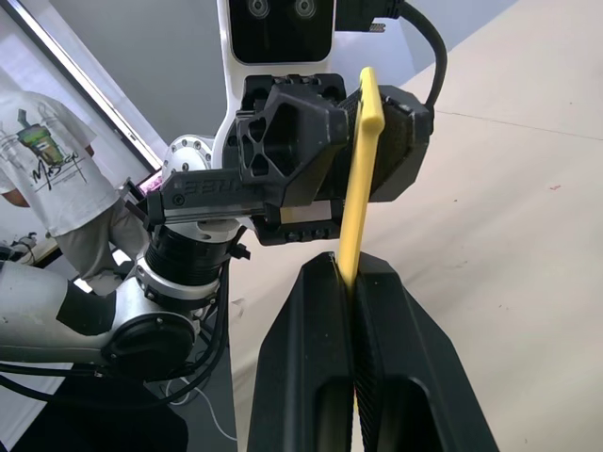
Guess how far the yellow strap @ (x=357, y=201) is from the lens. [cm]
7.4 centimeters
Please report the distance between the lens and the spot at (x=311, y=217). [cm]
14.8 centimeters
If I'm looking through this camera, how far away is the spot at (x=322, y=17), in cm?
14.8 centimeters
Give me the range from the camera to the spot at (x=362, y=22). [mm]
162 millimeters
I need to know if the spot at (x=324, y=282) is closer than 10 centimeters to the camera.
yes
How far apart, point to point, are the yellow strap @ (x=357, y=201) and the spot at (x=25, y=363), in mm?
322 millimeters
